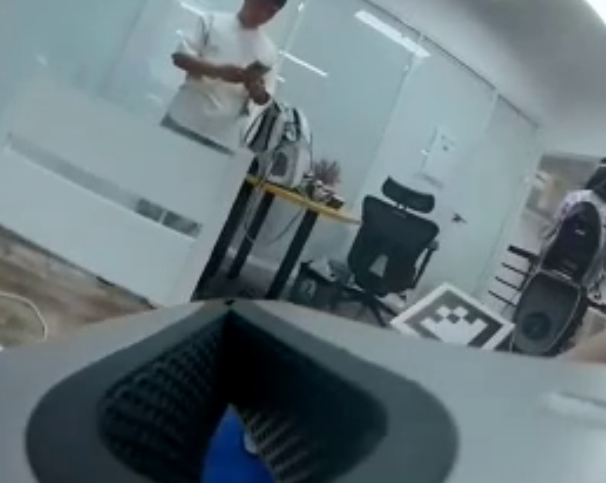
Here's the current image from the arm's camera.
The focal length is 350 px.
Prompt: Which has the lower depth value, the spot at x=130, y=116 or the spot at x=97, y=69?
Response: The spot at x=130, y=116 is nearer the lens.

Prompt: Need the closer of the spot at x=311, y=198 and the spot at x=395, y=268 to the camera.
Response: It looks like the spot at x=311, y=198 is nearer.

Prompt: Find the real distance, not the image one, between the spot at x=445, y=193 and the spot at x=477, y=137. [feet] Roughly is fine.
Response: approx 2 feet

Prompt: What's the range from the camera to the spot at x=445, y=193 in feet? Roughly is fine.
Response: The spot at x=445, y=193 sits about 11 feet away.

Prompt: At what distance from the camera does the spot at x=477, y=137 appear in feet? Roughly is fine.
Response: It's roughly 11 feet from the lens.

